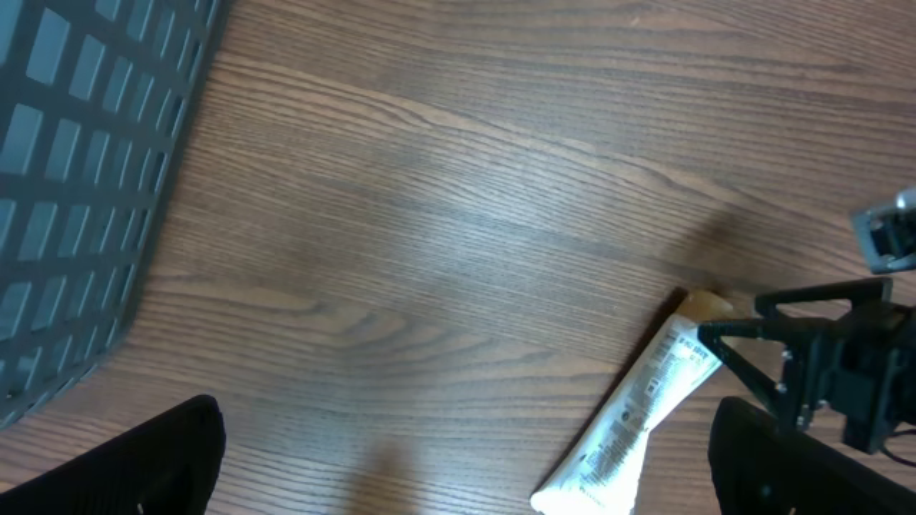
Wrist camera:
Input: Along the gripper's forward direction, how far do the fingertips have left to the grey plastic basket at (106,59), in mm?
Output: Looks like 149 mm.
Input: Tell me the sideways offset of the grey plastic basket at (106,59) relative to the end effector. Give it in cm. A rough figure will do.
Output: For the grey plastic basket at (106,59): 15 cm to the left.
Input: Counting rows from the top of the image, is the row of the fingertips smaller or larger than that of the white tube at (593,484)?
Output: The row number is smaller for the fingertips.
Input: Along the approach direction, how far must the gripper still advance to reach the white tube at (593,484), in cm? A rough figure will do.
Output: Estimated 17 cm.
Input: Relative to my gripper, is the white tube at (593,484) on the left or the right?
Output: Should be right.
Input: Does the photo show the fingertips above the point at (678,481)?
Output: Yes.
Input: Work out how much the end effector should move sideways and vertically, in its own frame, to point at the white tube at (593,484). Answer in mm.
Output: To line the gripper up with the white tube at (593,484) in its own frame, it should move 102 mm to the right and 236 mm down.
